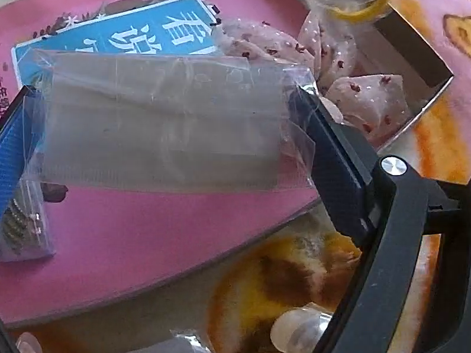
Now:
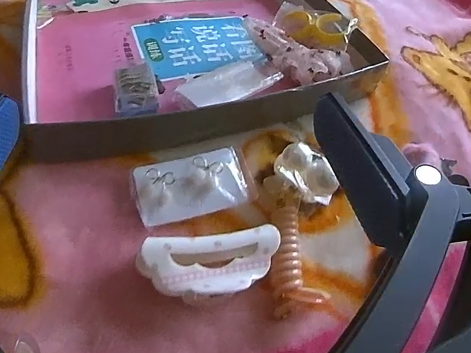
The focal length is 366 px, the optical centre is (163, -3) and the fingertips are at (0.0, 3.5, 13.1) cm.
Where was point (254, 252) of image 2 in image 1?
out of view
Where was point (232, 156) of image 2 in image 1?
[191, 349]
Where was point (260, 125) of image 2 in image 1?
[244, 246]
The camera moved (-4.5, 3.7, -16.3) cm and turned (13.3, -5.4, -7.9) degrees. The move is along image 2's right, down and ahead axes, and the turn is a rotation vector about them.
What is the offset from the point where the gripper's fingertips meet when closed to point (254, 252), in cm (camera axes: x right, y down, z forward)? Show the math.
Same point in image 1: out of view, so can't triangulate
Depth ≈ 15.4 cm
Right of the camera ≈ 4.8 cm
Down from the camera ≈ 13.5 cm
From the fingertips = (right, down, depth) - fingertips = (4.8, 13.5, 15.4) - (0.0, 3.5, 13.1) = (4.8, 10.0, 2.3) cm
Between the fingers? no
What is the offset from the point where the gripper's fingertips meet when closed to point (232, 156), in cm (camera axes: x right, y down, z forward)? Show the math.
Same point in image 1: (191, 349)
Lens distortion: too large to triangulate
Depth ≈ 21.4 cm
Right of the camera ≈ 4.4 cm
Down from the camera ≈ 10.2 cm
From the fingertips = (right, down, depth) - fingertips = (4.4, 10.2, 21.4) - (0.0, 3.5, 13.1) = (4.4, 6.7, 8.3) cm
Between the fingers? no
